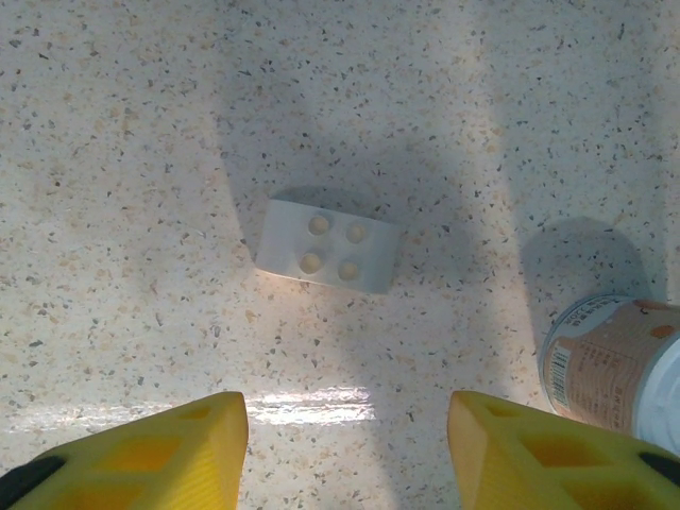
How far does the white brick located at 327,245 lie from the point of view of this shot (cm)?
17 cm
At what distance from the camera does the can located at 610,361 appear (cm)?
17 cm
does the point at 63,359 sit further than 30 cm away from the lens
no
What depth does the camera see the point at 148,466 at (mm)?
72 mm
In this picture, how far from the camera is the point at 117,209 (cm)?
19 cm
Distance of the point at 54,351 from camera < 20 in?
yes
